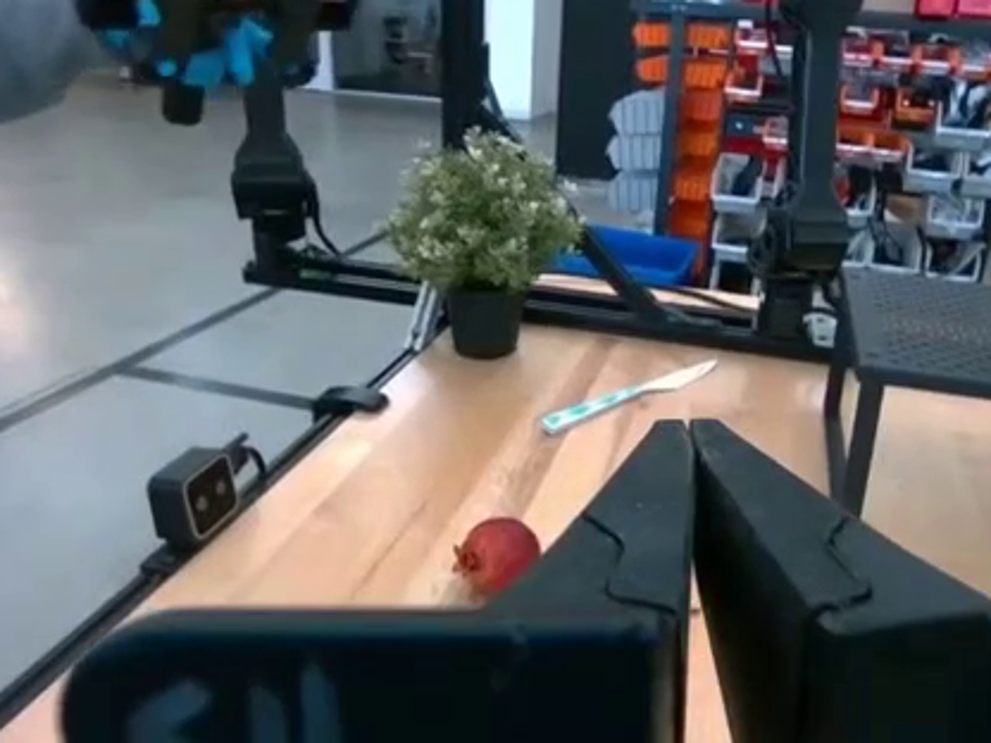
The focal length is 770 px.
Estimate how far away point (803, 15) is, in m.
0.727
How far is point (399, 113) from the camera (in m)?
5.266
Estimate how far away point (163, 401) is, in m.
2.312
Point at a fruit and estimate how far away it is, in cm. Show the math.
Position in the image: (501, 548)
Edges: (468, 581), (525, 523)
Size in pixels = sqrt((525 - 468)**2 + (581 - 523)**2) = 81 px
Actual size ~ 4.6 cm
Depth = focal length * actual size / size in pixels = 770 * 4.6 / 81 = 43.7 cm
